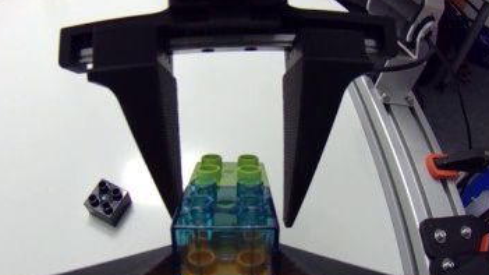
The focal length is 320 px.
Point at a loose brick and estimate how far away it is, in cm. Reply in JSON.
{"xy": [109, 200], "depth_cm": 27.3}
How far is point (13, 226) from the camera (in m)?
0.26
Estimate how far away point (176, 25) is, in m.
0.12
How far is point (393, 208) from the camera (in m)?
0.29
